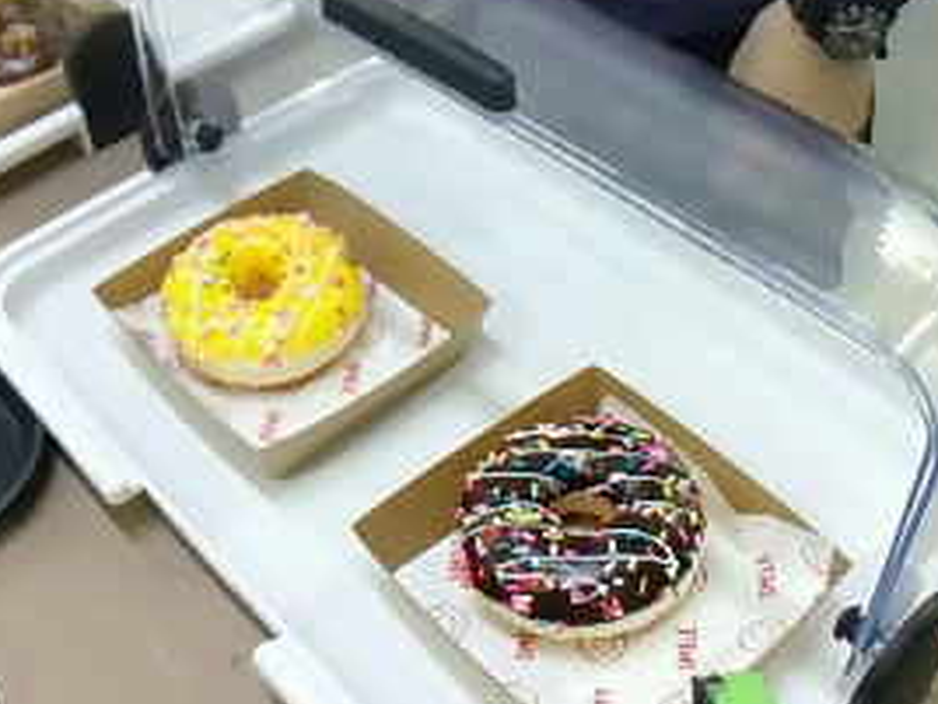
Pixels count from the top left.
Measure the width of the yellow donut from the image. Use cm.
approx. 9cm
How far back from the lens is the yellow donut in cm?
approx. 58cm
